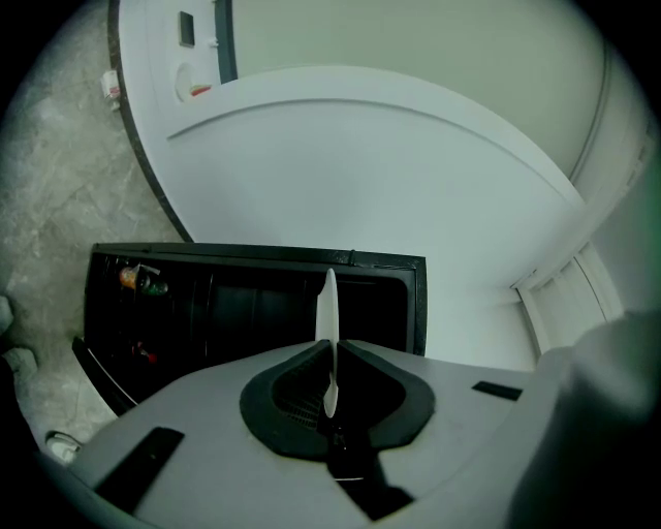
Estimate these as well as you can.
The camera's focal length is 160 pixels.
What's the depth of pixel <441, 354> in this frame, in inches? Digits only. Answer: 30.9
Okay, pixel <297, 199> versus pixel <353, 234>: which one's closer to the camera? Answer: pixel <297, 199>
What's the depth of pixel <395, 153> in this frame, in inches? Digits only. Answer: 16.1
Which is nearest the camera out of pixel <276, 188> and pixel <425, 293>? Answer: pixel <425, 293>
Work out how far pixel <314, 167> is from the camera's viewpoint. (Unit: inches) Digits only. Answer: 18.0
